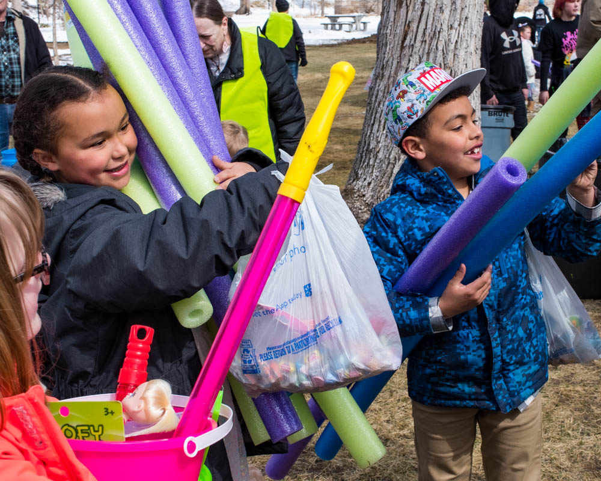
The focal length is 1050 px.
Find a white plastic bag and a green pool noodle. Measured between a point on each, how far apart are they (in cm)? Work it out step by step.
White plastic bag: pixel (318, 307), depth ≈ 204.1 cm
Green pool noodle: pixel (149, 204), depth ≈ 210.3 cm
Difference in the image plane ≈ 39.1 cm
Depth difference = 210.3 - 204.1 = 6.2 cm
Distance = √(difference in the image plane² + depth difference²) = √(39.1² + 6.2²) = 39.6 cm
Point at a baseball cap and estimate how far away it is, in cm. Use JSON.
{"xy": [421, 95], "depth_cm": 241.5}
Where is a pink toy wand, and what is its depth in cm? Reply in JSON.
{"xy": [264, 254], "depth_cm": 179.6}
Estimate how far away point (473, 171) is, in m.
2.43
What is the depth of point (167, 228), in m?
1.84
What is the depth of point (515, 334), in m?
2.40
